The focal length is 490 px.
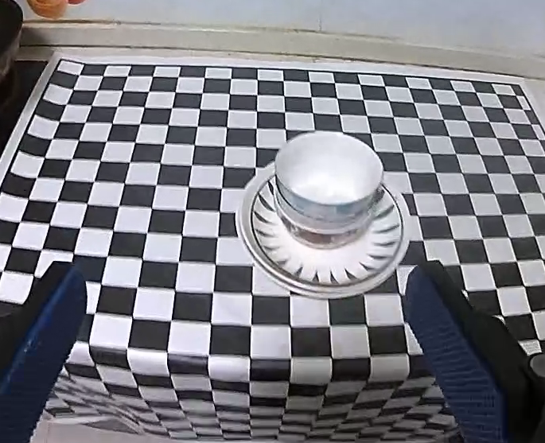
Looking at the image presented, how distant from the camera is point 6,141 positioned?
0.656 metres

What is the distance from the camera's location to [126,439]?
3.821 feet

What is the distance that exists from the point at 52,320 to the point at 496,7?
88.2 cm

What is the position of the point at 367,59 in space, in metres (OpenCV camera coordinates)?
(0.177, -0.290, 0.840)

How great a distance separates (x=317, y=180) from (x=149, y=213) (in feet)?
0.766

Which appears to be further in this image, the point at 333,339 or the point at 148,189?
the point at 148,189

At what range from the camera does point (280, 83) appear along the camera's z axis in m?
0.787

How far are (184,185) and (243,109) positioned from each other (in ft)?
0.573

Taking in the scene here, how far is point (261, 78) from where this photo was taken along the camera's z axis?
79.0 cm

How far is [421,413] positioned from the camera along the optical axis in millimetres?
649

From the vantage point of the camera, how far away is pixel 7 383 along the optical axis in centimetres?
7.7

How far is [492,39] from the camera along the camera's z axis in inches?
31.61

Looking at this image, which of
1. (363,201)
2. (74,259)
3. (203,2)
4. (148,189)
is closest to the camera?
(363,201)

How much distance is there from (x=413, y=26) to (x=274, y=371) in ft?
2.059

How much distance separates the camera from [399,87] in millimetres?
802

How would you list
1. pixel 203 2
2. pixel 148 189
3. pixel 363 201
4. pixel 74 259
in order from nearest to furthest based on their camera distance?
pixel 363 201 → pixel 74 259 → pixel 148 189 → pixel 203 2

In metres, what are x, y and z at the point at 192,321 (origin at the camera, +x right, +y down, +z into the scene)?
(-0.087, 0.114, 0.536)

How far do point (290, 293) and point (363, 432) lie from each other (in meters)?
0.340

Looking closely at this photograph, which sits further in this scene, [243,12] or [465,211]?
[243,12]

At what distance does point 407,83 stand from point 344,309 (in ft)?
1.484

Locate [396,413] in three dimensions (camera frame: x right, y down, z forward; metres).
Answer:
(0.175, 0.277, 0.642)

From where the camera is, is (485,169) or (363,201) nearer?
(363,201)

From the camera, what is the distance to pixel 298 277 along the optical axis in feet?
1.761
